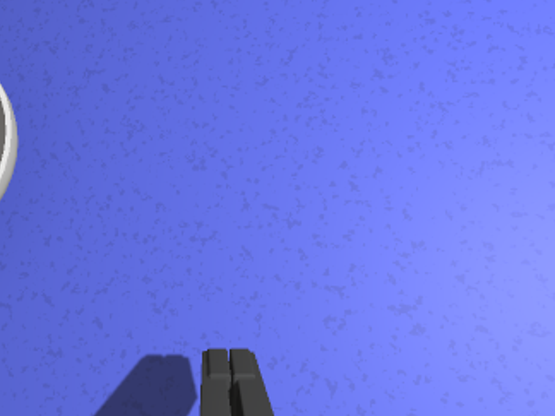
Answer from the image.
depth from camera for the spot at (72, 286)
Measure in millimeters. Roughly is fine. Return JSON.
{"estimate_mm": 236}
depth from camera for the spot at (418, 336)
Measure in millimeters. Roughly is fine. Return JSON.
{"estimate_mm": 222}
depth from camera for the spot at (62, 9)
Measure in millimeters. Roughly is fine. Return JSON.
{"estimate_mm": 276}
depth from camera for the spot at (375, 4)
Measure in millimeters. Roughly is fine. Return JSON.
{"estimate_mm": 261}
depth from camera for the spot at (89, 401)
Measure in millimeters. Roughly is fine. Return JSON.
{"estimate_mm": 223}
